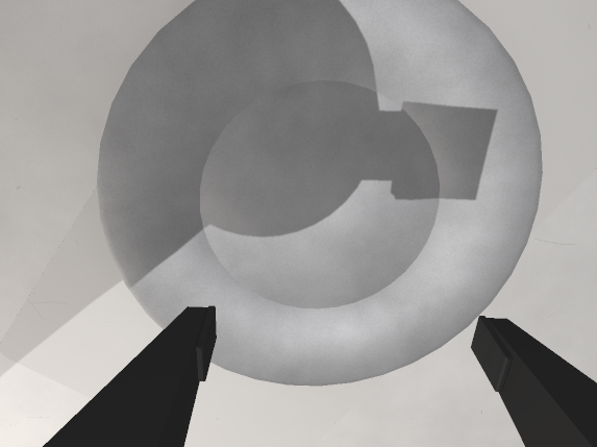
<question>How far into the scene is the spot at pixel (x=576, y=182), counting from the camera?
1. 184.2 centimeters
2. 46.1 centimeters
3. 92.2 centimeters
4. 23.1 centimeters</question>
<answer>4</answer>
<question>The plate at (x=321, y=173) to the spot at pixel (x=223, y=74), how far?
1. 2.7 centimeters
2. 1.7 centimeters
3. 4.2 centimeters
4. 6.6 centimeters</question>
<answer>4</answer>
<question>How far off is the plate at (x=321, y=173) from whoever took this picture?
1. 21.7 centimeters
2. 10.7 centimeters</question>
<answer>1</answer>
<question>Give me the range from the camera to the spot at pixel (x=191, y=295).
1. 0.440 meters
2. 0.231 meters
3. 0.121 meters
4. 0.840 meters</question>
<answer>2</answer>
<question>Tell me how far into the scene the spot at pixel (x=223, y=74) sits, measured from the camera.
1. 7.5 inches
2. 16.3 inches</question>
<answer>1</answer>
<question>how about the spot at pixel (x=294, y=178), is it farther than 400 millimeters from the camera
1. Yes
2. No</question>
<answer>2</answer>
